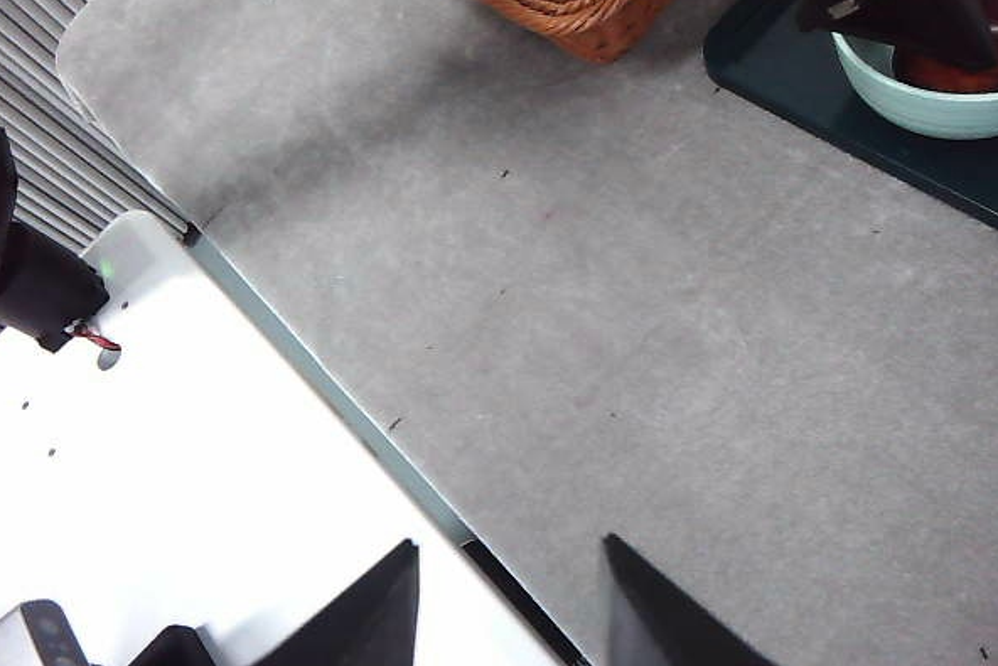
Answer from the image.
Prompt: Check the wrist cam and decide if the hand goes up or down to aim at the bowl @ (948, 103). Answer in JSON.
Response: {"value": "up"}

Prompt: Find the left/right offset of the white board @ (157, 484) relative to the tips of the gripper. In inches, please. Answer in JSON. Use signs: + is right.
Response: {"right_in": -8}

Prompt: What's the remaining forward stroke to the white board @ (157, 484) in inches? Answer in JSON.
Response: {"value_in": 11}

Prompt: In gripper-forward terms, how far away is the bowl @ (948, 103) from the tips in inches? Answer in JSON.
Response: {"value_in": 8}

